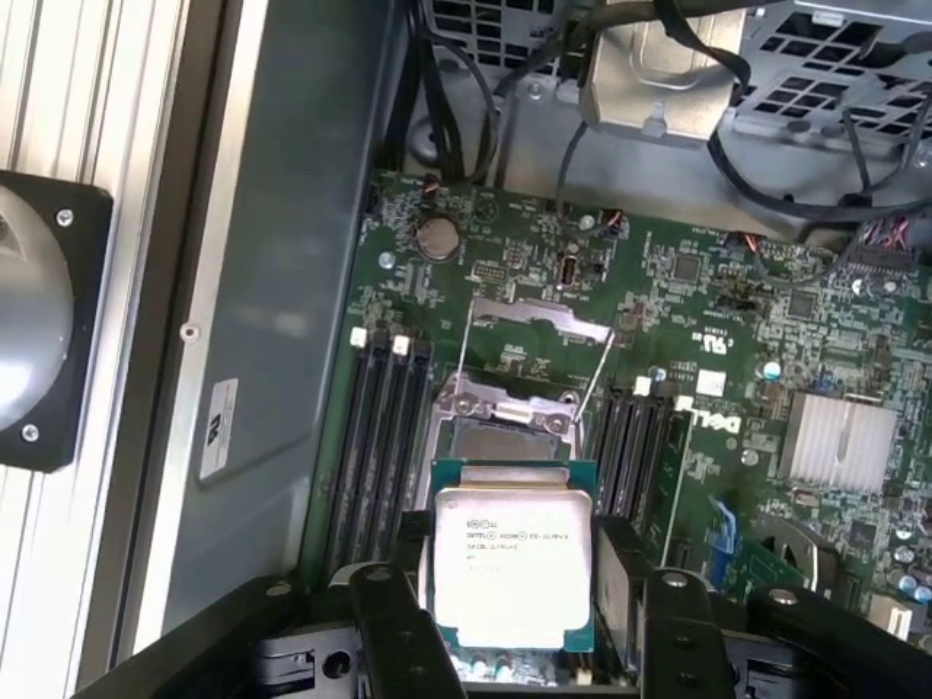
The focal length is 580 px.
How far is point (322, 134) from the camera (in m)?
0.209
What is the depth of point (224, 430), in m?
0.183
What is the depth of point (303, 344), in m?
0.243
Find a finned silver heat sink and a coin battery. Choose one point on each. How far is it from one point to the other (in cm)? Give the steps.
Finned silver heat sink: at (838, 437), depth ≈ 27.1 cm
Coin battery: at (440, 238), depth ≈ 28.0 cm
Gap across the image ≈ 21.2 cm
Depth gap = 28.0 - 27.1 = 0.9 cm
Total distance = √(gap across the image² + depth gap²) = √(21.2² + 0.9²) = 21.2 cm
